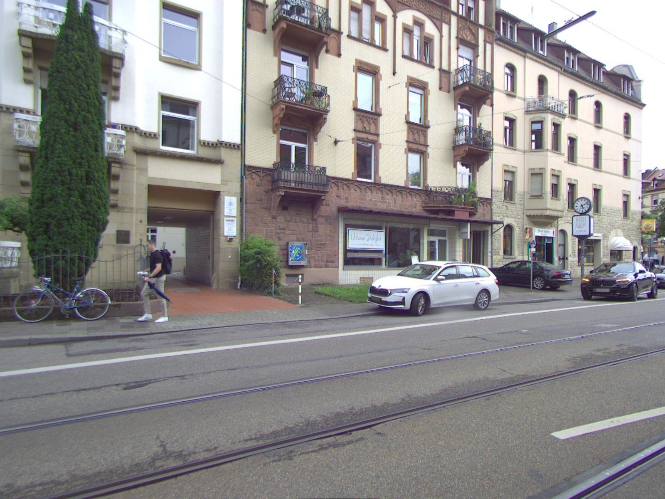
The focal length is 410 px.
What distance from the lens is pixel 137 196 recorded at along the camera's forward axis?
1529cm

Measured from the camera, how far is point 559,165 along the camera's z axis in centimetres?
2840

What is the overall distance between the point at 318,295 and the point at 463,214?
12.8 metres

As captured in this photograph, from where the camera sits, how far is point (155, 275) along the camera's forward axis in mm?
9250

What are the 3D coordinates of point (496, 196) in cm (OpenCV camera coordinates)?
(1068, -328, 2639)

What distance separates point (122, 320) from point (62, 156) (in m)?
3.92

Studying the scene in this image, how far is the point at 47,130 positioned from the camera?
9660 mm

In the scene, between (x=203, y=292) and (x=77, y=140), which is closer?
(x=77, y=140)

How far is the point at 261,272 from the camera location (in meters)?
15.0

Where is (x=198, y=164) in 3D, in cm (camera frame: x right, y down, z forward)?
(-533, -326, 1644)

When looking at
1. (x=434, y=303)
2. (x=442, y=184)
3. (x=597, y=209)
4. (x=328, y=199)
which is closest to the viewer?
(x=434, y=303)

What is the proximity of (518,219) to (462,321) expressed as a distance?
20729 mm

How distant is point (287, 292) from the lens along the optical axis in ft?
48.4

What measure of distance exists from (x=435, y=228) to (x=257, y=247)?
46.9 ft

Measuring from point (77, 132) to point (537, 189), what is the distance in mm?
26817

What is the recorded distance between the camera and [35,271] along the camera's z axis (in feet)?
31.6

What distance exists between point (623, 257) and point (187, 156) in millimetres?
37266

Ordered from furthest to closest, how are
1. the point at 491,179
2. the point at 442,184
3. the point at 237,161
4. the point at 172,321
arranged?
the point at 491,179
the point at 442,184
the point at 237,161
the point at 172,321

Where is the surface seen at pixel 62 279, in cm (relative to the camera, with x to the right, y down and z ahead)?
(-640, 68, 988)

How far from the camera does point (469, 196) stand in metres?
23.5

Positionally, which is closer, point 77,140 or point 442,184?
point 77,140

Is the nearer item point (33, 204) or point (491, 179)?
point (33, 204)

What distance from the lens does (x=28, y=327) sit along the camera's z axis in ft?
26.8
